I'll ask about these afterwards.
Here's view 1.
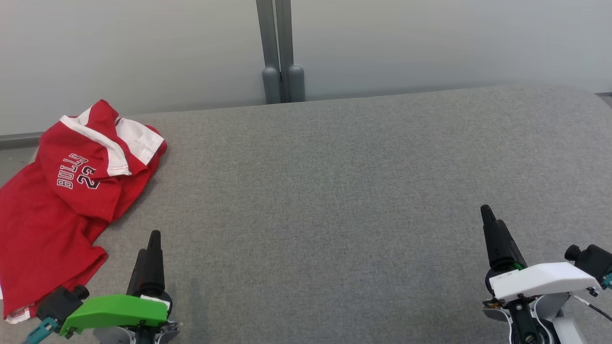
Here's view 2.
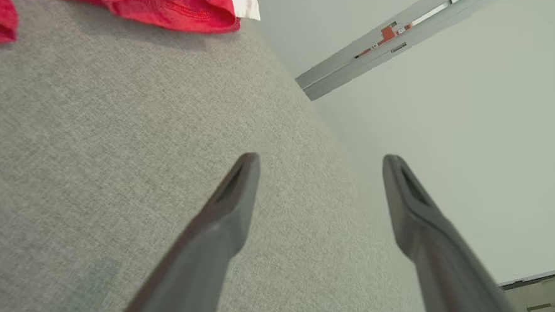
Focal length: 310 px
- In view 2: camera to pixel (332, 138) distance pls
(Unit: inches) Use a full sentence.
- The camera depth at pixel (332, 138) is 17 in.
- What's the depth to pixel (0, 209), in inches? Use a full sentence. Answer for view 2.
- From where the picture was taken, pixel (0, 209) is about 5 in away.
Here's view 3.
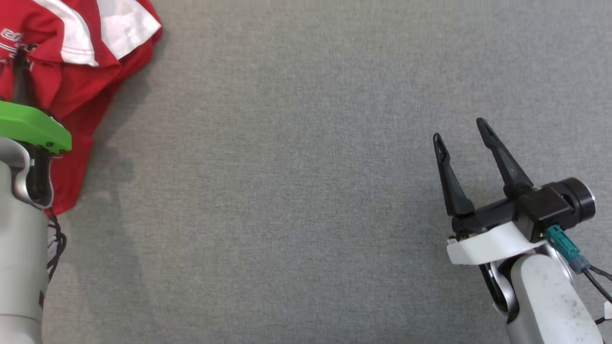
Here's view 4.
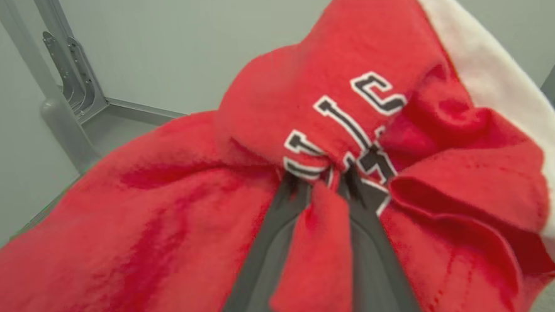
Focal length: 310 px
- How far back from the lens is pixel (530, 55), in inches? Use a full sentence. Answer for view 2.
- Along the camera's viewing axis, pixel (530, 55) is 22 in out.
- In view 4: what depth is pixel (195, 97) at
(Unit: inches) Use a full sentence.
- The image puts pixel (195, 97) at a depth of 29 in.
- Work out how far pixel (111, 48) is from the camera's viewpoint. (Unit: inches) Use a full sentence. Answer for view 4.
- From where the picture was taken, pixel (111, 48) is about 28 in away.
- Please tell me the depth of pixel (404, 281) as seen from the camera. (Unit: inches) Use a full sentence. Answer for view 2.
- The camera depth at pixel (404, 281) is 16 in.
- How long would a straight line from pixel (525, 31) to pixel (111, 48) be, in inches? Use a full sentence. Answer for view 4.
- The straight-line distance between pixel (525, 31) and pixel (111, 48) is 31 in.
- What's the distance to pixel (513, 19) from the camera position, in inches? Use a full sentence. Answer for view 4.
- The z-distance from the camera to pixel (513, 19) is 16 in.
